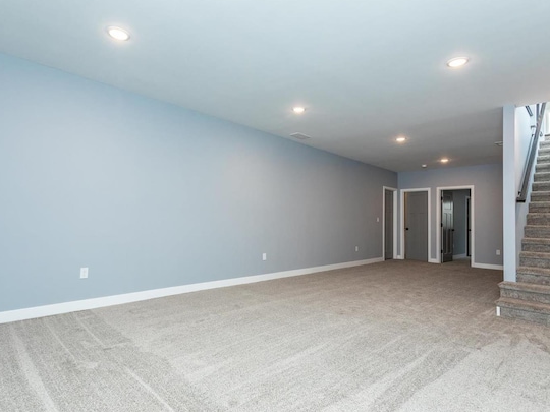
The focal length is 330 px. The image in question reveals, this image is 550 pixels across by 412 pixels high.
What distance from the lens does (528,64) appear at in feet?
10.9

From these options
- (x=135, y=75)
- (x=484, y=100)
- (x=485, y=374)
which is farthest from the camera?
(x=484, y=100)

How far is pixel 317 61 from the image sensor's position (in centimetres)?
325

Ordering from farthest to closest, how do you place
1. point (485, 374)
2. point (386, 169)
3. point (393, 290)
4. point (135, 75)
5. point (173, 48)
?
point (386, 169) > point (393, 290) > point (135, 75) > point (173, 48) > point (485, 374)

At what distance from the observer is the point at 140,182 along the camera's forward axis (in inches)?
162

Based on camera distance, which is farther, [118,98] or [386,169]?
[386,169]

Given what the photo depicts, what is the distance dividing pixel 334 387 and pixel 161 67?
10.9 feet

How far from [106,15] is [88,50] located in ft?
2.33

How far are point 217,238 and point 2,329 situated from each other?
106 inches

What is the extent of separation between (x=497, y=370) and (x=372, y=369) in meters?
0.89

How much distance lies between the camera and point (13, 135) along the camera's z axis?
10.5 ft

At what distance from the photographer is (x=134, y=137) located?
4.09m

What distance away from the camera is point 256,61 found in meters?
3.25

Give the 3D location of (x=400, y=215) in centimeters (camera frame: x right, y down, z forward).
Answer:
(361, 27, 953)

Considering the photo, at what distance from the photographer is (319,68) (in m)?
3.40

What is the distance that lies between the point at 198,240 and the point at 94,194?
1.53 m

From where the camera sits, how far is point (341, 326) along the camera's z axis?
3252 mm

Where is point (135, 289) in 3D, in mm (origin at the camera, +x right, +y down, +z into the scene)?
(-1751, 1052, 4035)

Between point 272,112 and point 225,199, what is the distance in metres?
1.50

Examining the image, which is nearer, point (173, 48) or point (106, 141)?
point (173, 48)

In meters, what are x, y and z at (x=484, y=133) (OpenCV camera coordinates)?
(3.55, -1.22, 5.68)

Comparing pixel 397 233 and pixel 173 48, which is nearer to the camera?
pixel 173 48

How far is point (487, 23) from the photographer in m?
2.63
